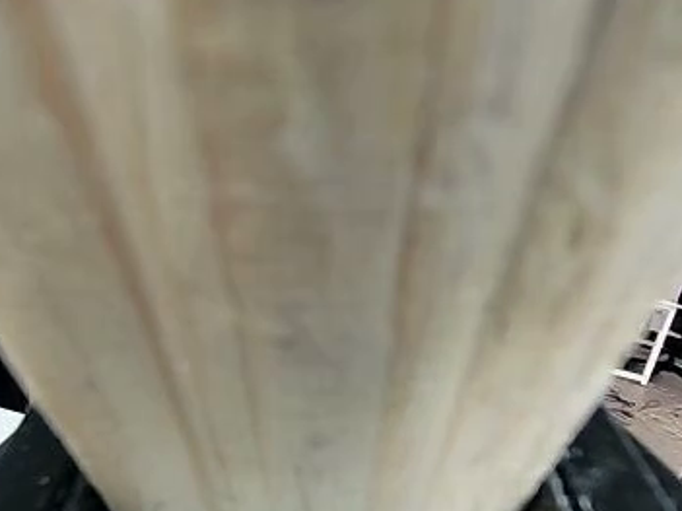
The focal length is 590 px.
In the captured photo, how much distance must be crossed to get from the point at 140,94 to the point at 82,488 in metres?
0.040

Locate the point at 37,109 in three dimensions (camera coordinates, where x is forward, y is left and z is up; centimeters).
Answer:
(3.7, 1.9, 0.9)

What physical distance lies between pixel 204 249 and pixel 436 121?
1.8 cm

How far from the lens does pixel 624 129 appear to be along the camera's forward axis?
0.136ft

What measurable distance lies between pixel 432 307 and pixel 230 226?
1.7 centimetres

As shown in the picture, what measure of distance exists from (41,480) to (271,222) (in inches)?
1.47

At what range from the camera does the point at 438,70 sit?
0.038 m

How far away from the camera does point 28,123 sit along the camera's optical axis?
38 millimetres

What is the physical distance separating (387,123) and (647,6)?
0.055 ft

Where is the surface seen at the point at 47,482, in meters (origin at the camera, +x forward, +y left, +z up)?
(0.055, 0.029, -0.022)

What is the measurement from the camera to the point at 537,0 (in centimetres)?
3.7

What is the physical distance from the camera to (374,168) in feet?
0.132

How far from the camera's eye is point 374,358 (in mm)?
49

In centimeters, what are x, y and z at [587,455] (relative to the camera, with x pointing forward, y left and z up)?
(6.1, -2.5, -2.0)

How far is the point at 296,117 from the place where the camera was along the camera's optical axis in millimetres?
38

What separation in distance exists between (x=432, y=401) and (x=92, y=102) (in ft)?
0.118

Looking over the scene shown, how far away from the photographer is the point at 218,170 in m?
0.039

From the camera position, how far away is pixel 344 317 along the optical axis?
4.6cm
